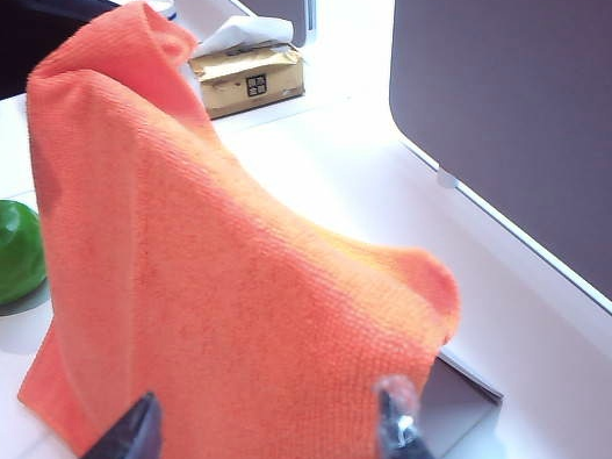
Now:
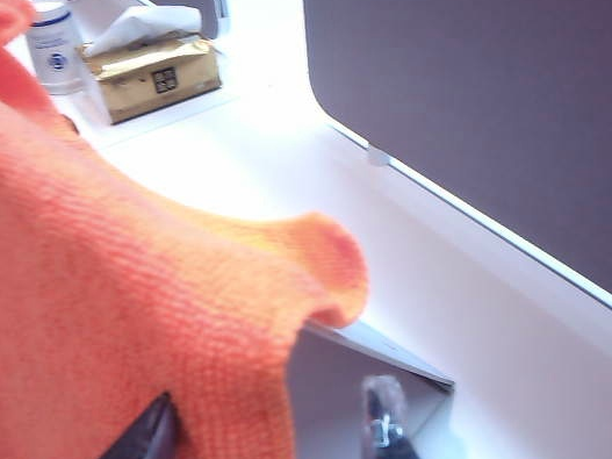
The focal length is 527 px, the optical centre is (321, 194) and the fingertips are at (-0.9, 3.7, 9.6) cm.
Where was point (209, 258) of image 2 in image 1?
[378, 288]
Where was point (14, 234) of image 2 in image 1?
[222, 244]
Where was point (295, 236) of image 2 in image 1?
[401, 263]
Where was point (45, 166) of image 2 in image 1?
[255, 203]
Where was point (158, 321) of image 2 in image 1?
[344, 323]
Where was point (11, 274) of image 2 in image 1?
[210, 270]
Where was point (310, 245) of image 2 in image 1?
[414, 274]
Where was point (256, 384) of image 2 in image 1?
[409, 374]
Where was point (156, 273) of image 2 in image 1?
[345, 293]
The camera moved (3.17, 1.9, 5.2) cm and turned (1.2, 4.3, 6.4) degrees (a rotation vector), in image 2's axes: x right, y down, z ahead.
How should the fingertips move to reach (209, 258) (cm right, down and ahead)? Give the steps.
In image 1: (378, 288)
Lens distortion: small
With the camera's turn undone = (378, 288) rotated by (-1.2, -4.3, -6.4) degrees = (349, 294)
Parallax in x = 349 - 209 = 140 px
Pixels from centre = 349 - 321 = 28 px
Depth = (focal length × move right - pixels from centre × move ahead) / parallax = (527 × 3.17 - 28 × 5.2) / 140 = (1670.59 - 145.6) / 140 = 1524.99 / 140 = 10.9 cm
Right of the camera = (x - centre x) × depth / focal length = (209 - 321) × 10.9 / 527 = -2.3 cm
Down from the camera = (y - centre y) × depth / focal length = (258 - 194) × 10.9 / 527 = 1.3 cm
From the fingertips = (right, down, depth) - fingertips = (-2.3, 1.3, 10.9) - (-0.9, 3.7, 9.6) = (-1.4, -2.4, 1.3) cm
Would the fingertips close on that exact spot? no
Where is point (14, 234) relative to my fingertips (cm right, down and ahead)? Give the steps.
In image 1: (222, 244)
Lens distortion: small
With the camera's turn undone = (222, 244) rotated by (-1.2, -4.3, -6.4) degrees = (187, 269)
Parallax in x = 187 - 14 = 173 px
Pixels from centre = 187 - 321 = -134 px
Depth = (focal length × move right - pixels from centre × move ahead) / parallax = (527 × 3.17 - (-134) × 5.2) / 173 = (1670.59 - (-696.8)) / 173 = 2367.39 / 173 = 13.7 cm
Right of the camera = (x - centre x) × depth / focal length = (14 - 321) × 13.7 / 527 = -8.0 cm
Down from the camera = (y - centre y) × depth / focal length = (234 - 194) × 13.7 / 527 = 1.0 cm
From the fingertips = (right, down, depth) - fingertips = (-8.0, 1.0, 13.7) - (-0.9, 3.7, 9.6) = (-7.1, -2.7, 4.1) cm
Would the fingertips close on that exact spot? no
